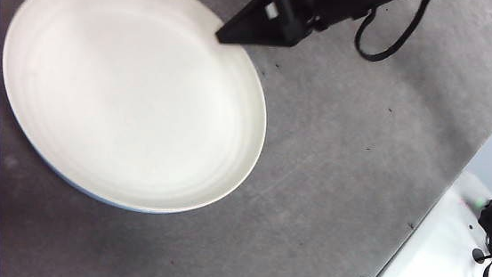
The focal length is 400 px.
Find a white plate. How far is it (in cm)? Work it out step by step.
Location: (143, 109)
Edges: (8, 96), (262, 96)
Size in pixels = 262 - 8 = 254 px
Actual size: about 21.0 cm
Depth = focal length * actual size / size in pixels = 400 * 21.0 / 254 = 33.1 cm
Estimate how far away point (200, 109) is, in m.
0.380
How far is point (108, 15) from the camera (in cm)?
35.3
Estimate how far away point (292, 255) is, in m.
0.398
